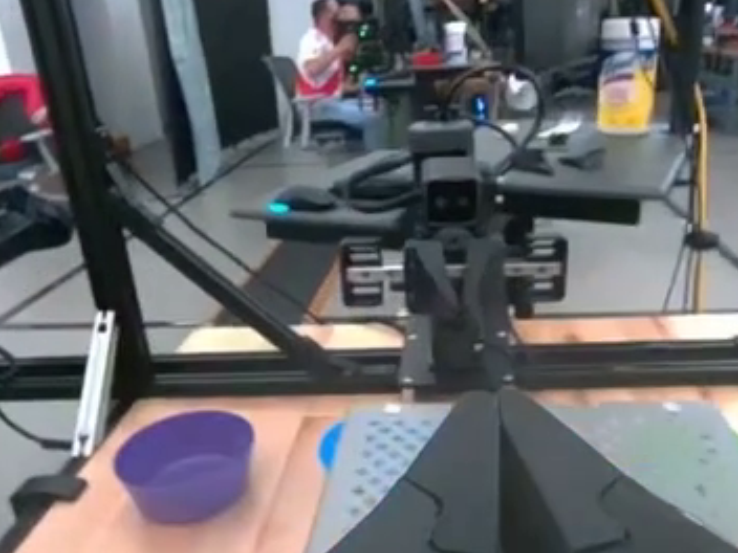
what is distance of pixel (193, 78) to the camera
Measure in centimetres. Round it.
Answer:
576 cm
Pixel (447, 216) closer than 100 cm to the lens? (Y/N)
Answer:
Y
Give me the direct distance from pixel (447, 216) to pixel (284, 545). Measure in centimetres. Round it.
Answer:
29 cm
